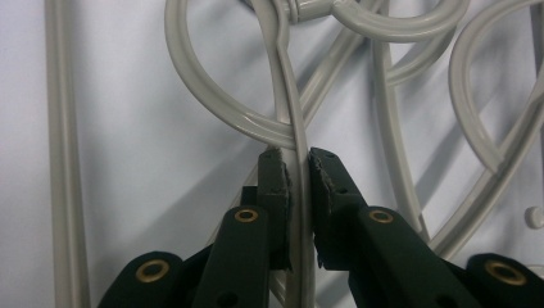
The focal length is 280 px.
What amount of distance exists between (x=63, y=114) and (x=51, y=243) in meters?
0.06

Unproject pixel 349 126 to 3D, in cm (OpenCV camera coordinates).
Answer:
(4.1, -1.5, 14.8)

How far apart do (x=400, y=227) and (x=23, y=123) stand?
166 millimetres

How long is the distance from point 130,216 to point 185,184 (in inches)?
1.09

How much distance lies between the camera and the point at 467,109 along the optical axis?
14.2cm

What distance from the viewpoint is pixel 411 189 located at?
0.14m

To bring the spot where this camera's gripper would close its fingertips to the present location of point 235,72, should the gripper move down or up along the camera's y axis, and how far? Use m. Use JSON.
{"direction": "up", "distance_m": 0.052}

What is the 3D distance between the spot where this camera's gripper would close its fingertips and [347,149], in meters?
0.04

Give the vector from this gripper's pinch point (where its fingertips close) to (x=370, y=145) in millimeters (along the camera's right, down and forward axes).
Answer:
(42, -12, 33)

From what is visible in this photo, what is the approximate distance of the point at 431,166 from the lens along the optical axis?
0.481 feet

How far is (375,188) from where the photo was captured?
0.460ft

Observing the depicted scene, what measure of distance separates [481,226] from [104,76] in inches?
8.04

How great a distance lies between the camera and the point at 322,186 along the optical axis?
3.22 inches

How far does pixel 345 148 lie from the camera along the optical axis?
14.5 cm

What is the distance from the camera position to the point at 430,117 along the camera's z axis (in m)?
0.15

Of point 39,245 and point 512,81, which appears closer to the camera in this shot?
point 39,245

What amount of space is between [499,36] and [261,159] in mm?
183

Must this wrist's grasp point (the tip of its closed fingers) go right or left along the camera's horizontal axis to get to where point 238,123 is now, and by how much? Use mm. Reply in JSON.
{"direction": "left", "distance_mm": 22}

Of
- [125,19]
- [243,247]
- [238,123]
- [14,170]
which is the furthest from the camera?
[125,19]

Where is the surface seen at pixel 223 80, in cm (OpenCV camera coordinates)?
(-2.6, -4.0, 14.9)

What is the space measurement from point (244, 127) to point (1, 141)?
118 mm

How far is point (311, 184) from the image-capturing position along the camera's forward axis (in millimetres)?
94

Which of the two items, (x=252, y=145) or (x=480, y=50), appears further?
(x=480, y=50)

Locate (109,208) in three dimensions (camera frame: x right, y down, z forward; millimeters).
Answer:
(-73, 24, 125)

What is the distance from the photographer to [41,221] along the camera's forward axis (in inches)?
4.59

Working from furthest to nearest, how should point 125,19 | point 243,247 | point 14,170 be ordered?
point 125,19, point 14,170, point 243,247

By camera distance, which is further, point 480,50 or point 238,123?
point 480,50
